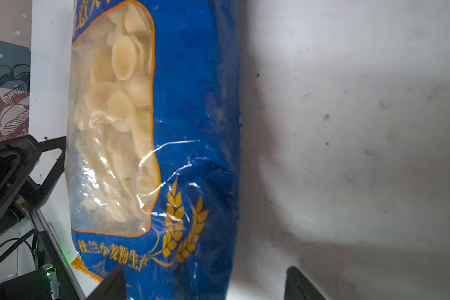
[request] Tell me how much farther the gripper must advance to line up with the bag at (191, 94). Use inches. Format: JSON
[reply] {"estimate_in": 1.3}
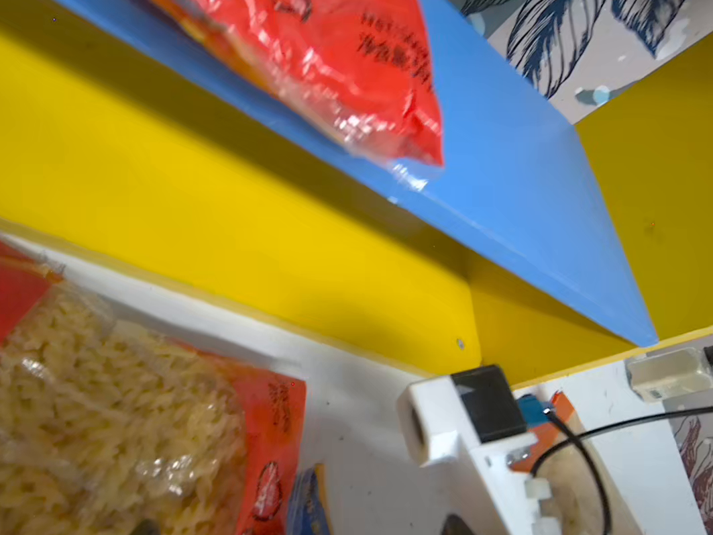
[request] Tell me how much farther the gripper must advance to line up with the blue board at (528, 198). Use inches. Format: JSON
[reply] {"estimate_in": 7.6}
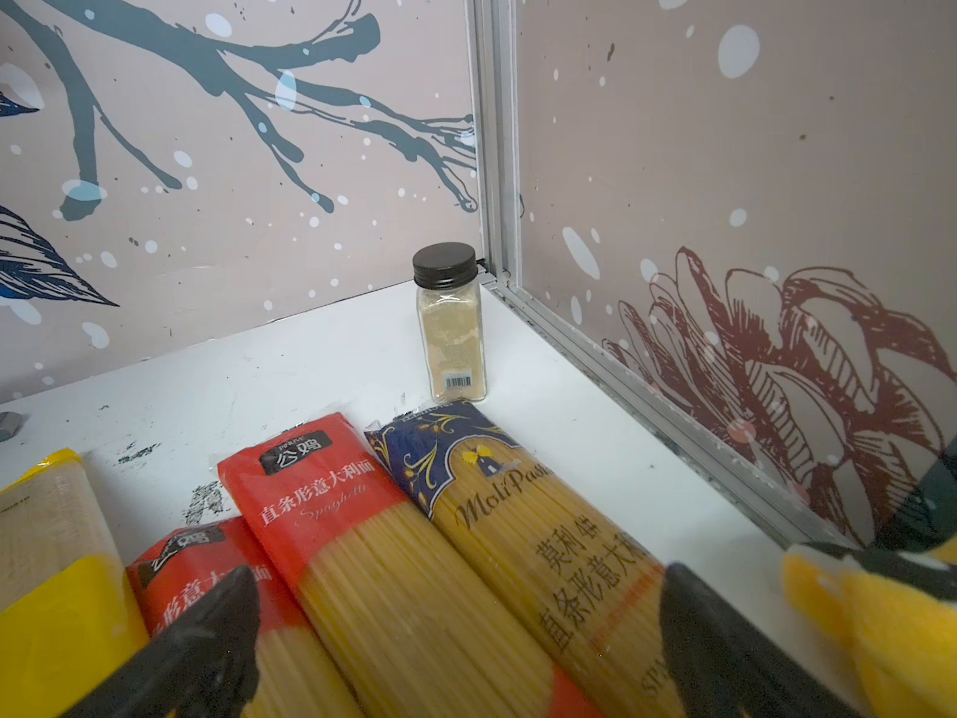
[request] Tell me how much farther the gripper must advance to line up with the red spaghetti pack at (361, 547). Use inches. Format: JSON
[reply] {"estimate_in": 2.7}
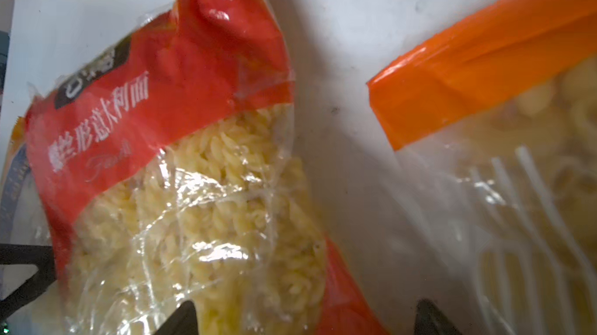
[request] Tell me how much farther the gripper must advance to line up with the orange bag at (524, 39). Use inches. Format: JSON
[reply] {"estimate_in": 0.7}
